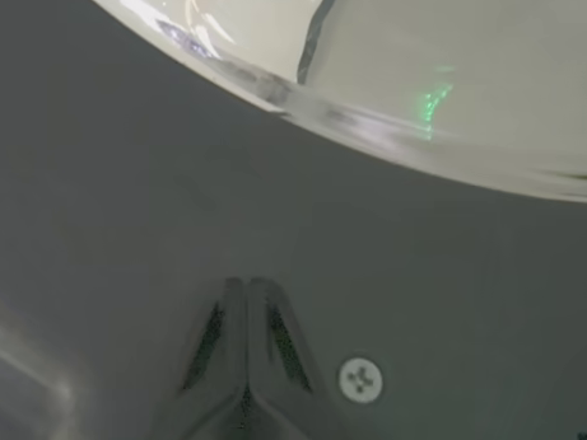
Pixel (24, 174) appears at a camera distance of 0.102 meters.
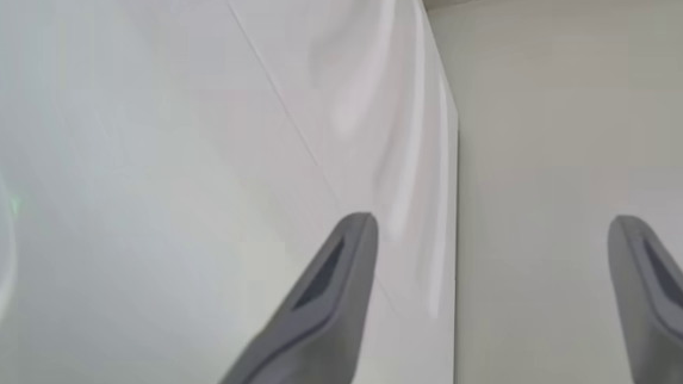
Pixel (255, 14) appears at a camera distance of 0.242 meters.
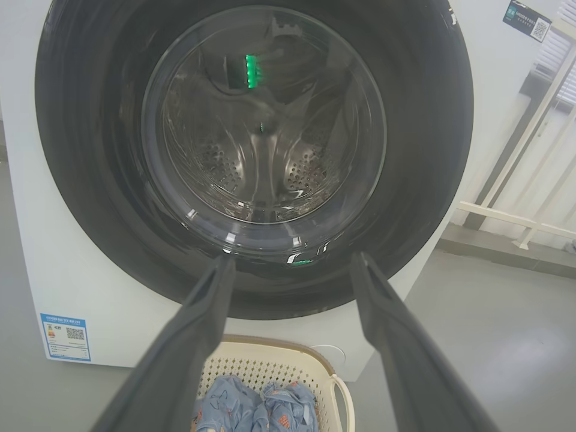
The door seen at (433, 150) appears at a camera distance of 0.331 meters.
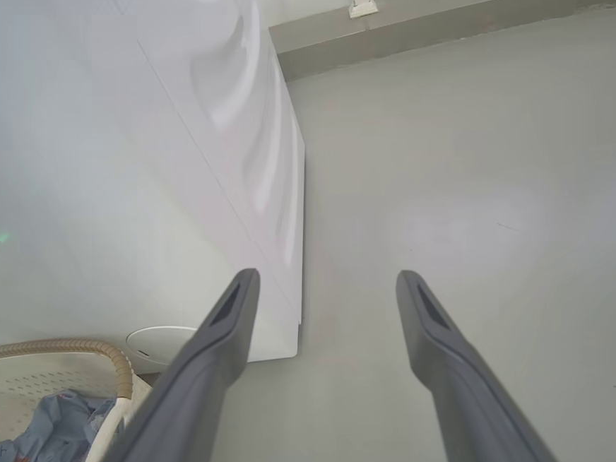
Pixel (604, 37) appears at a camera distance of 0.642 meters.
